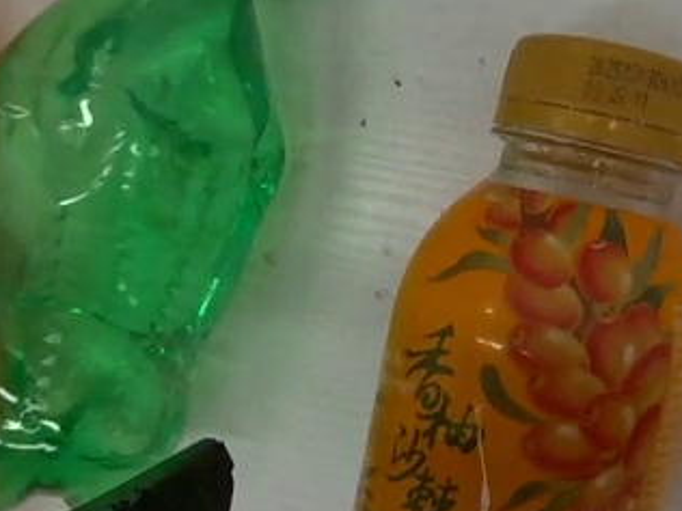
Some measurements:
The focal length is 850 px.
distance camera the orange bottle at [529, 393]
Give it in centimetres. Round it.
14 centimetres
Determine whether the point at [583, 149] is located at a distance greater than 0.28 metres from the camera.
no
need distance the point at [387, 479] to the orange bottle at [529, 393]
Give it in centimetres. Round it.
3 centimetres
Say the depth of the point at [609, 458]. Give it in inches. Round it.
5 inches
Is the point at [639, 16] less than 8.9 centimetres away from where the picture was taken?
no
